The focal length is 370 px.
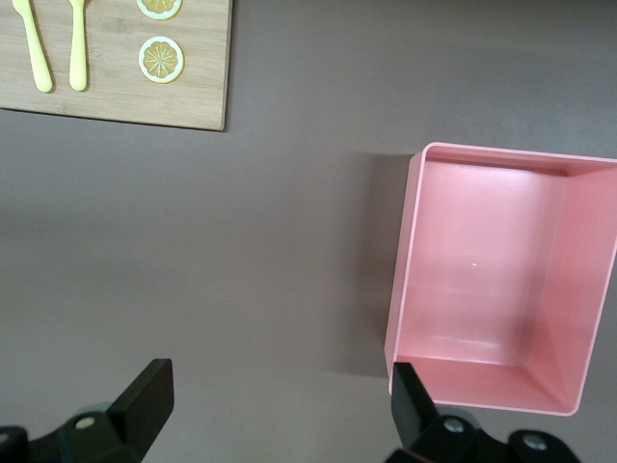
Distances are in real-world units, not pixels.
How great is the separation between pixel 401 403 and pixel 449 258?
44.1cm

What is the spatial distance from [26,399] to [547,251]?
2.767ft

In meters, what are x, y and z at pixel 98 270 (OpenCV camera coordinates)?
(-0.321, 0.057, 0.560)

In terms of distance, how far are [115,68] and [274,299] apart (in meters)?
0.39

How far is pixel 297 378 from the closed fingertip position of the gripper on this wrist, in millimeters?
450

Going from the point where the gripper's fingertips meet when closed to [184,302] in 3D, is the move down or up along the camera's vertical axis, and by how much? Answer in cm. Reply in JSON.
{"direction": "down", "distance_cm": 4.5}

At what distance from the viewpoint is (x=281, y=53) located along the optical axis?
19.61 inches

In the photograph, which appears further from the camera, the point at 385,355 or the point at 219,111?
the point at 385,355

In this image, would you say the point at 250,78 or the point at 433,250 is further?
the point at 433,250

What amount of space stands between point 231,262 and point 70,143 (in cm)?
28.5

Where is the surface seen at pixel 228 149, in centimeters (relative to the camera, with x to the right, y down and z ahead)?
(-11.5, -11.8, 52.3)

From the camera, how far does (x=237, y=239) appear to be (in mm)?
545

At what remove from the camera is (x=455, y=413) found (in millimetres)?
582

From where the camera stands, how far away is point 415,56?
1.621 feet

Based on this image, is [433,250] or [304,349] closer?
[433,250]

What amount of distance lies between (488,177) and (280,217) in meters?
0.30

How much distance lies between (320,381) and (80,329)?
38.4 cm

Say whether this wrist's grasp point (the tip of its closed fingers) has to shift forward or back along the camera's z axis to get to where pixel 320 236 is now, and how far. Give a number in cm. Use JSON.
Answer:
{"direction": "forward", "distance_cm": 37.7}

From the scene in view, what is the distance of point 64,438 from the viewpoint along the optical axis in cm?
9.8

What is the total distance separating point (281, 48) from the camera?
1.631ft

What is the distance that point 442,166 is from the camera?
51.6cm

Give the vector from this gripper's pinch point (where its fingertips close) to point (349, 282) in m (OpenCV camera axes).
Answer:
(0.068, 0.013, 0.387)

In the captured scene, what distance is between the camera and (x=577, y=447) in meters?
0.59

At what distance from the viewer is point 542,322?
1.781ft

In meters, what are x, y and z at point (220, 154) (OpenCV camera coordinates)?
(-0.128, -0.110, 0.525)
